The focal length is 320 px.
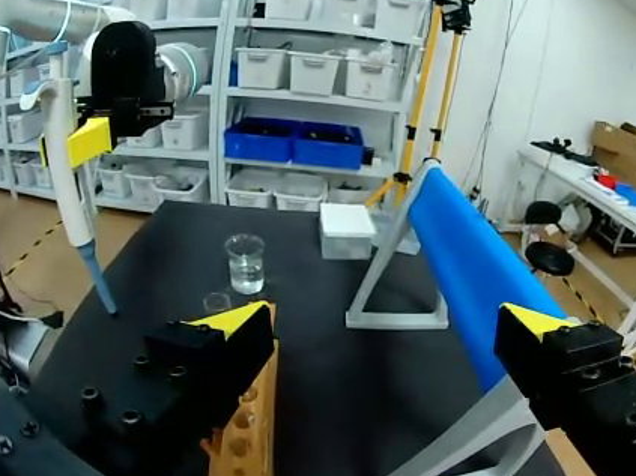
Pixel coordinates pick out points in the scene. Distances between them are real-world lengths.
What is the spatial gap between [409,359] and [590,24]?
3402mm

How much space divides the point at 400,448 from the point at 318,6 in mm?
2076

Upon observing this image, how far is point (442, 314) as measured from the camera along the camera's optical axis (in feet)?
1.53

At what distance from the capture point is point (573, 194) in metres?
2.36

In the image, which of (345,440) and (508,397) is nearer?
(508,397)

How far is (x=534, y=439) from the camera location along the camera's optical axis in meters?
0.16

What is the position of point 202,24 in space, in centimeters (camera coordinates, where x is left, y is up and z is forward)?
(76.2, 119.4, 148.0)

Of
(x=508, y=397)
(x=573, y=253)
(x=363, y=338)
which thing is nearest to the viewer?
(x=508, y=397)

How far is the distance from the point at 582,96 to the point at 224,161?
3.18 m

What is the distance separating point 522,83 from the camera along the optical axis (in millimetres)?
2021

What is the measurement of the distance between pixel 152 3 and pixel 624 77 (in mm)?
4340

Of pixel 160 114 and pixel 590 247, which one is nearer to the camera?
pixel 160 114

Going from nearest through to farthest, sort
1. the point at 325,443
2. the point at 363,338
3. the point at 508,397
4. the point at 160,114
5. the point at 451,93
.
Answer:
the point at 508,397 < the point at 160,114 < the point at 325,443 < the point at 363,338 < the point at 451,93

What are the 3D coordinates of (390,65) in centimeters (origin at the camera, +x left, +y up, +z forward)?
(-36.3, 93.8, 151.1)

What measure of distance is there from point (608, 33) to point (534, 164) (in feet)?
6.33

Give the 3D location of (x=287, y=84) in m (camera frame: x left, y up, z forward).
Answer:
(0.211, 0.897, 1.736)

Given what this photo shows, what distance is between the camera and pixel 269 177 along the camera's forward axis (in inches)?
87.23

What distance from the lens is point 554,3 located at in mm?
1600

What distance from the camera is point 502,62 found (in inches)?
74.28

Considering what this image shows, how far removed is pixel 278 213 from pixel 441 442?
2.250 ft

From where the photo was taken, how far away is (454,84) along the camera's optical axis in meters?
2.06

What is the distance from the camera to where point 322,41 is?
190.7cm

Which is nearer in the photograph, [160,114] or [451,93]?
[160,114]
